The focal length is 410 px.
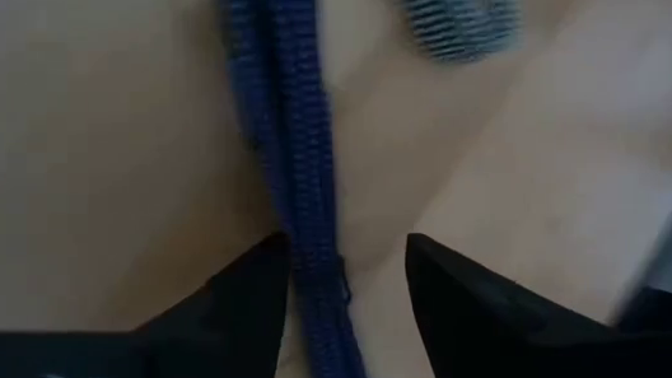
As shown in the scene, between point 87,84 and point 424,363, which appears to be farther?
point 424,363

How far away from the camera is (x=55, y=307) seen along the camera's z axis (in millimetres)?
87

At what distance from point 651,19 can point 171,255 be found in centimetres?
21.7

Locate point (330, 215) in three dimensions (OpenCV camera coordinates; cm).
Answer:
(-0.2, 0.7, 10.8)

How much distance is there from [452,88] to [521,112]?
37 millimetres

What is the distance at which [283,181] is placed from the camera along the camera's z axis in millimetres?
99

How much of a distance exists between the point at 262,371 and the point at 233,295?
1.9 centimetres

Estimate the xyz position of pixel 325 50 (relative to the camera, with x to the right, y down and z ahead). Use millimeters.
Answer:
(-3, -36, 106)

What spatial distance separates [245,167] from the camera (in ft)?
0.335

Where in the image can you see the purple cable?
(292, 191)

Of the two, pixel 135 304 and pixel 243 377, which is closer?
pixel 243 377

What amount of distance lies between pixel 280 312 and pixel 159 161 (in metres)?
0.044

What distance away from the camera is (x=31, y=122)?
0.077 metres

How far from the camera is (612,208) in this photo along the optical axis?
20.4 centimetres

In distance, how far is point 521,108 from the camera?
152 millimetres

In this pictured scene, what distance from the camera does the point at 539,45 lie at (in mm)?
149

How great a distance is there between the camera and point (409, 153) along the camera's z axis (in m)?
0.129

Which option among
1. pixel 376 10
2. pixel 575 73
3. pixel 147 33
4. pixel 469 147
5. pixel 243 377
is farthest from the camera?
pixel 575 73
